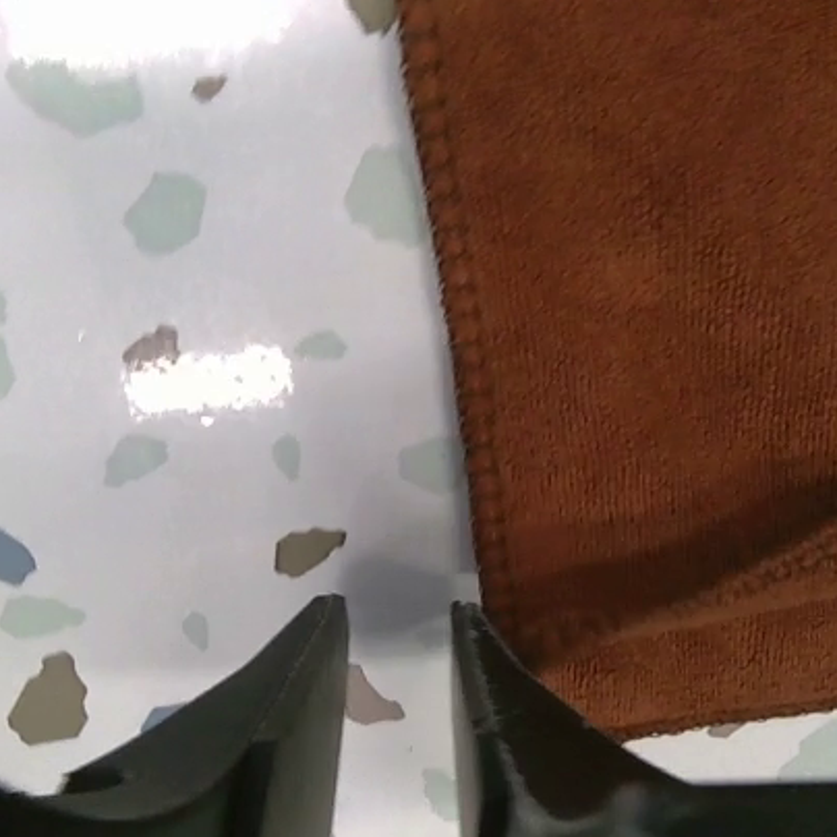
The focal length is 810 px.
L/R offset from the jaws to the brown cloth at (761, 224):
Right 5.7 cm
axial distance tip to the brown cloth:
3.0 cm
